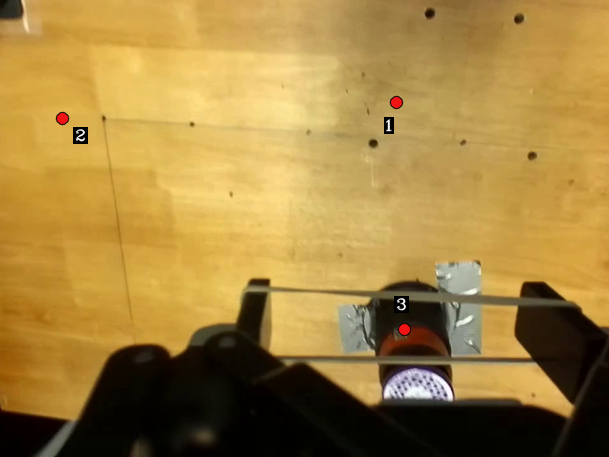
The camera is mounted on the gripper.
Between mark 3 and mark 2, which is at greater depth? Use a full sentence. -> Given mark 3 and mark 2, the farther one from the lens is mark 2.
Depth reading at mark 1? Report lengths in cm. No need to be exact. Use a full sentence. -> The scene depth at mark 1 is 49 centimeters.
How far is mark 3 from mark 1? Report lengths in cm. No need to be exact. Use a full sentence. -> distance from mark 3 to mark 1 is roughly 24 centimeters
